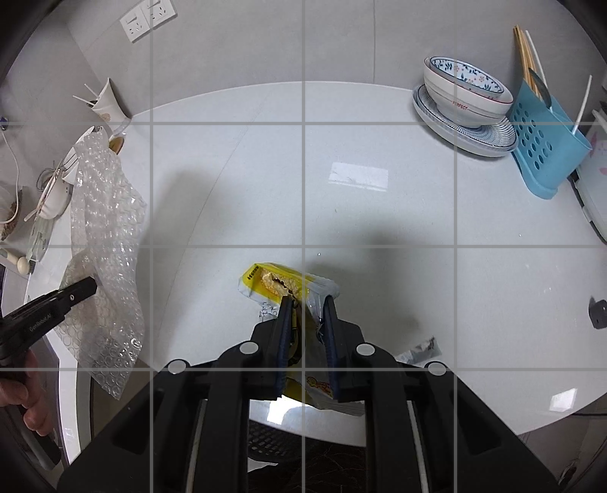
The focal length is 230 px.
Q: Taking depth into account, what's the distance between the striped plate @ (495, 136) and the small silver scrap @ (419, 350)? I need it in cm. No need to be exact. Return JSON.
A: {"result_cm": 35}
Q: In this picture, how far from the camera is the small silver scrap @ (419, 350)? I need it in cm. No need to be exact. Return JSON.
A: {"result_cm": 19}
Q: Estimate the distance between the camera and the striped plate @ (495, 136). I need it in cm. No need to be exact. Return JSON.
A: {"result_cm": 26}
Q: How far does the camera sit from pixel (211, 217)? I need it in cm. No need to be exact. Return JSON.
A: {"result_cm": 28}
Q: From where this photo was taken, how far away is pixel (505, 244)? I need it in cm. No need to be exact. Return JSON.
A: {"result_cm": 21}
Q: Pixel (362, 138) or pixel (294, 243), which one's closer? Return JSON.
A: {"result": "pixel (294, 243)"}
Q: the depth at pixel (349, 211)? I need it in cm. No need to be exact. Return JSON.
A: {"result_cm": 26}
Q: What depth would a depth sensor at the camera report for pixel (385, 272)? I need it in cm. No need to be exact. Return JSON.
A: {"result_cm": 22}
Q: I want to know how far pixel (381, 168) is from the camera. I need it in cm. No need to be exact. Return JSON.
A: {"result_cm": 28}
